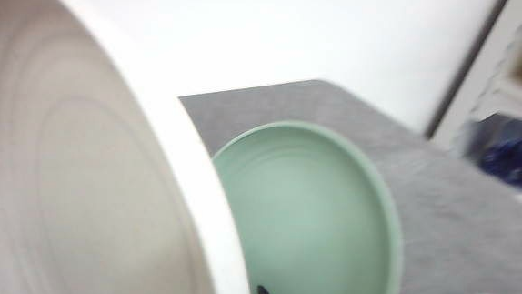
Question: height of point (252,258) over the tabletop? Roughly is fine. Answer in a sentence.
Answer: It's 7 centimeters up.

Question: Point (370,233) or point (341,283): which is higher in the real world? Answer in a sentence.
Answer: It's point (370,233).

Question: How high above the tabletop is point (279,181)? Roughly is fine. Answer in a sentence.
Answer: It's 13 centimeters up.

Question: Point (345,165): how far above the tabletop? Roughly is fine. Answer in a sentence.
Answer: Its height is 17 centimeters.

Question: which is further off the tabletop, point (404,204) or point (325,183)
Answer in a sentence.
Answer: Point (325,183) is higher.

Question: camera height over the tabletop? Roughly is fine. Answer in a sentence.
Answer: It's 32 centimeters up.

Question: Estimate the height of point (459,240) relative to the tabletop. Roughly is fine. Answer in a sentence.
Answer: Its height is 0 centimeters.

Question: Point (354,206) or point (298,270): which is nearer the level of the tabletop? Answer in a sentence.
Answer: Point (298,270) is lower.

